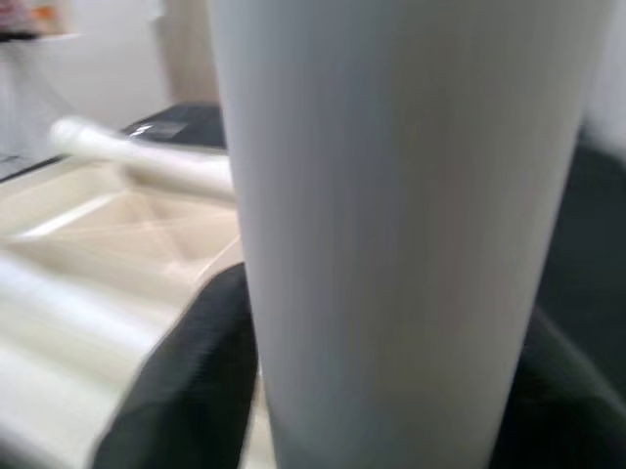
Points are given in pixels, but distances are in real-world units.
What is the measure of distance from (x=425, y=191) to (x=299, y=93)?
1.9cm

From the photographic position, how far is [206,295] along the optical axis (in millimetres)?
71

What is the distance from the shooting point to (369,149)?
4.6cm

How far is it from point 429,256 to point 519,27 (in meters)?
0.027

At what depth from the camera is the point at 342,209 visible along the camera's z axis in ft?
0.164

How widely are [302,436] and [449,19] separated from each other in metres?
0.060

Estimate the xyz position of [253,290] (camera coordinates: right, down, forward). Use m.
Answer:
(-0.009, 0.009, 0.059)

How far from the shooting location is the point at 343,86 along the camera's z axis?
44 mm

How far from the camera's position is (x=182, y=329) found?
65 millimetres

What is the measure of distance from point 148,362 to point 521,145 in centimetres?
6.1

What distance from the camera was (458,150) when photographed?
46 mm

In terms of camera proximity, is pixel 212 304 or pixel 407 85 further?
pixel 212 304

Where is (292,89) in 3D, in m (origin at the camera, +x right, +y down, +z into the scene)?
(-0.002, -0.016, 0.046)

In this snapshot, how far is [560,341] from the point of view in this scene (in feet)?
0.203

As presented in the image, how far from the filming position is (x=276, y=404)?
6.3 centimetres

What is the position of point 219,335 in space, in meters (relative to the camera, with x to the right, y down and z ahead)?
(-0.015, 0.017, 0.063)

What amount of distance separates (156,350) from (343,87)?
4.9cm

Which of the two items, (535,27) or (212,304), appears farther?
(212,304)

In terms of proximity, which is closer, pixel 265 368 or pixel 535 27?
pixel 535 27

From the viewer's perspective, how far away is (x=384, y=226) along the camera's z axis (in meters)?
0.050
